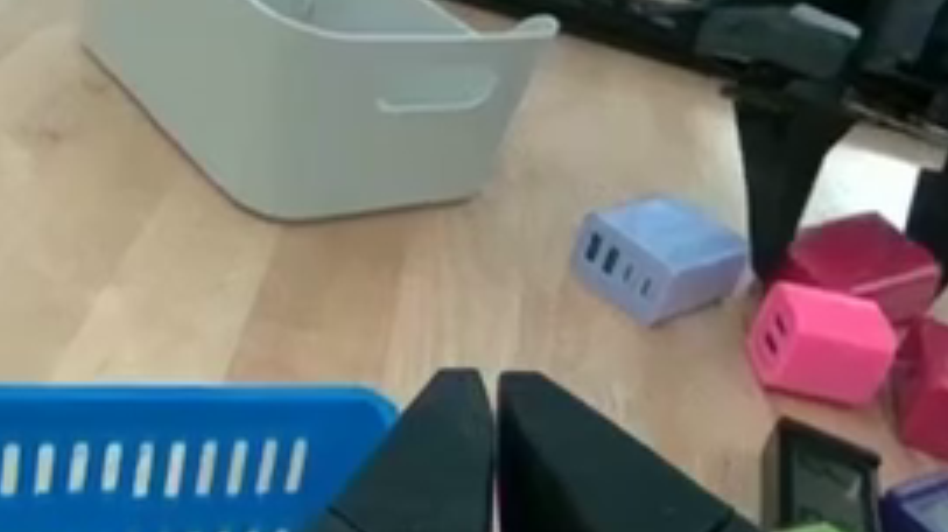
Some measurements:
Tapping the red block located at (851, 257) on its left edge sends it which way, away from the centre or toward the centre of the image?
away from the centre
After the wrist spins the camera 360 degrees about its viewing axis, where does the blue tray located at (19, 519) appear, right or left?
left
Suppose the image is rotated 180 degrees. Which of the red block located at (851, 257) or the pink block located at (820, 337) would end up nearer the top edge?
the pink block
